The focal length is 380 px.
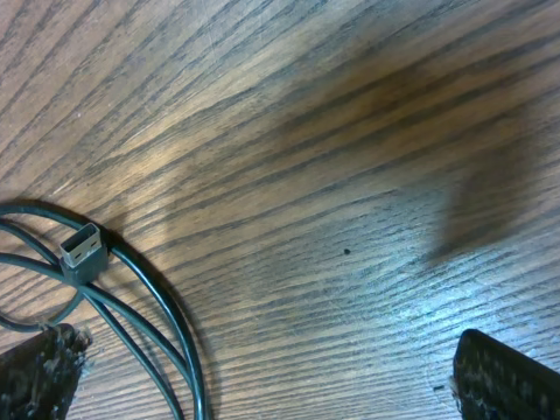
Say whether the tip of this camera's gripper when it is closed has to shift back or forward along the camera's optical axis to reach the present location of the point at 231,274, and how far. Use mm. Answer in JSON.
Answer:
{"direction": "forward", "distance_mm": 40}

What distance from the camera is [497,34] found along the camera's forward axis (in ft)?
0.292

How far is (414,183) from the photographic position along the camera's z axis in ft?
0.352

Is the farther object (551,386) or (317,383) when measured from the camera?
(317,383)

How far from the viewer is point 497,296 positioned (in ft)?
0.377

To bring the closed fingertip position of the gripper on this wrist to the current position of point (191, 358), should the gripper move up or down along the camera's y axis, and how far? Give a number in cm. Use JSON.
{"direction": "down", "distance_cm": 2.5}

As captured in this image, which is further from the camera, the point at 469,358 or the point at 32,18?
the point at 32,18

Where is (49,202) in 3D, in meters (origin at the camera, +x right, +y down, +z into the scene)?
(-0.088, -0.003, 0.142)

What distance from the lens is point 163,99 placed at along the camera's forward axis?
115mm

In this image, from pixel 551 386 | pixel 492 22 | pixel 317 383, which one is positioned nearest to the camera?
pixel 551 386

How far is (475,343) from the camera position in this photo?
0.088 metres

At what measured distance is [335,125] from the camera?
0.348ft

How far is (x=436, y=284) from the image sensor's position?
0.118m

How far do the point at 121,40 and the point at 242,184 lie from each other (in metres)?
0.056

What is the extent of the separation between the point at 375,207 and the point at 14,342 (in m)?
0.187

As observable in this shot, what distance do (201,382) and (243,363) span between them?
20mm

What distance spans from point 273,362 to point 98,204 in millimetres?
89

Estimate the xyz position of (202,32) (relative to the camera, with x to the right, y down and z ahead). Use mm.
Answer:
(-22, -50, 104)

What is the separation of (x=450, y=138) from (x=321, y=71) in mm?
39

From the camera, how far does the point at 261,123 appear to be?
0.111 m

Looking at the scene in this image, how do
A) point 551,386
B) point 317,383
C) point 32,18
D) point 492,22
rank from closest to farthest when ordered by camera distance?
point 551,386
point 492,22
point 32,18
point 317,383

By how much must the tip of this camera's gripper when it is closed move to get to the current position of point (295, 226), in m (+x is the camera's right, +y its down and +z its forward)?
(0.007, -0.029, 0.027)

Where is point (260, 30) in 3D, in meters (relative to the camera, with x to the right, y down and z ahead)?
(-0.005, -0.048, 0.101)

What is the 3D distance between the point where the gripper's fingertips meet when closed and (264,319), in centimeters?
4.5

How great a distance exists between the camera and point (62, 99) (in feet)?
0.405

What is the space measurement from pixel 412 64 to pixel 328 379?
0.372 ft

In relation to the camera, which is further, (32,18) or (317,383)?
(317,383)
